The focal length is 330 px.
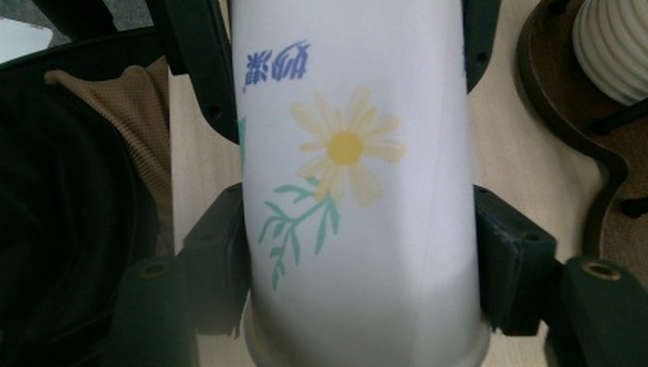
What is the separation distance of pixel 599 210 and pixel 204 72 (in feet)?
0.56

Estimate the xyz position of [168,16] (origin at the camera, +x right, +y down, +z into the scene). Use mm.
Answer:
(-31, -34, 67)

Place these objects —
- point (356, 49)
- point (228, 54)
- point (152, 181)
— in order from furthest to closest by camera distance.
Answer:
point (152, 181)
point (228, 54)
point (356, 49)

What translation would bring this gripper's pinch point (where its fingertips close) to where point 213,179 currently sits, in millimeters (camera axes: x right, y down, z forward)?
(-63, -8, 51)

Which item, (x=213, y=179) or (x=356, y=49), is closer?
(x=356, y=49)

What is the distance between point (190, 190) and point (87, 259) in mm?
103

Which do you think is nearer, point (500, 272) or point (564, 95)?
point (500, 272)

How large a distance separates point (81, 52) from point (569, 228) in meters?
0.45

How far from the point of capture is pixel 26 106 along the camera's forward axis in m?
0.24

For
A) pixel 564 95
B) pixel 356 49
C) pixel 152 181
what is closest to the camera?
pixel 356 49

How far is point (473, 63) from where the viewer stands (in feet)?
0.27

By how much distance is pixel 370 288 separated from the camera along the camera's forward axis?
0.175 feet

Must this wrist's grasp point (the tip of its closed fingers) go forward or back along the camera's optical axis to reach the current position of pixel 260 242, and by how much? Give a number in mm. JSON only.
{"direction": "back", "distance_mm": 52}

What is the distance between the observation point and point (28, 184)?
0.684ft

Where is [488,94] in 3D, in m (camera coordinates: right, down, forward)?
(0.084, -0.045, 0.168)

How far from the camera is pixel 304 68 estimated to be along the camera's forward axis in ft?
0.17

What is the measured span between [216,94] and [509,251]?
0.07 meters

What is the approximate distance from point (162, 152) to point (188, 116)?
0.10 metres

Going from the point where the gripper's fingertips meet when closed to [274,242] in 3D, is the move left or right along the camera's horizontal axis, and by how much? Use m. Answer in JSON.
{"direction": "left", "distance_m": 0.017}

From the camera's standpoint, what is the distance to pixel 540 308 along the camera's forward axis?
62 millimetres

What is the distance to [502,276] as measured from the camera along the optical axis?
0.205ft

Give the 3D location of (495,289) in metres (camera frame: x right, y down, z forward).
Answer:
(0.034, 0.021, 0.064)

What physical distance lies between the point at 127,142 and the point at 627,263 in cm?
30.3

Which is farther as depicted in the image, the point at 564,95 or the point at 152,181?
the point at 152,181

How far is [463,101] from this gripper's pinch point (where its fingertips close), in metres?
0.06

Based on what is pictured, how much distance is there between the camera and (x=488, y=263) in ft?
0.22

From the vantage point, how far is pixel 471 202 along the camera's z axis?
2.53 inches
